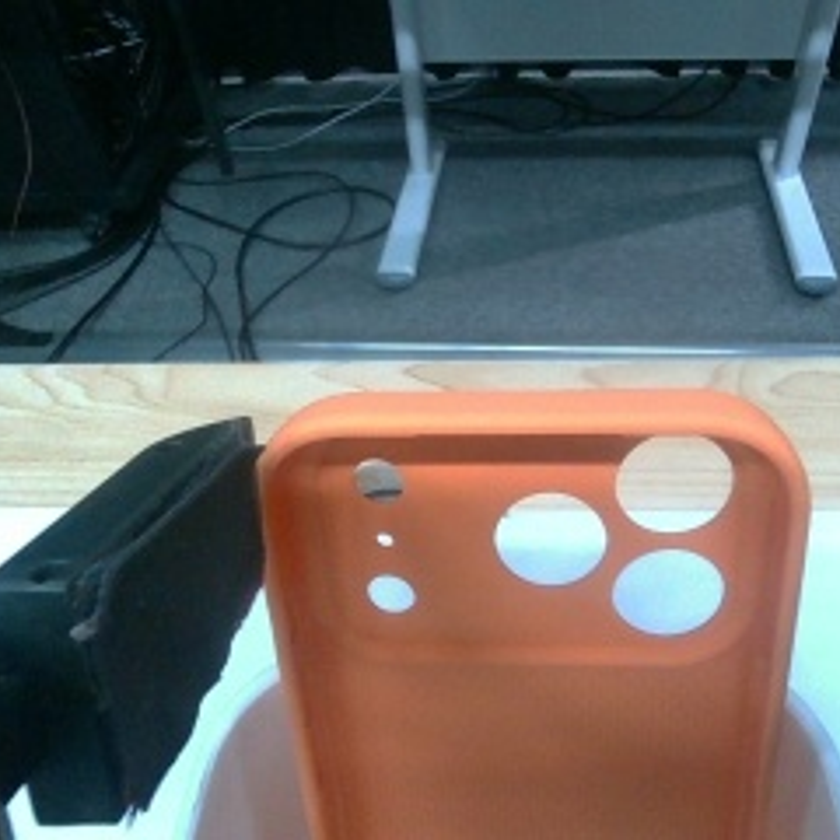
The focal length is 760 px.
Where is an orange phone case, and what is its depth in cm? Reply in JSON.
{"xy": [533, 698], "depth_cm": 10.9}
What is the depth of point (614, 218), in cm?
152.2
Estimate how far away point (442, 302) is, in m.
1.37
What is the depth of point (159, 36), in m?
1.56
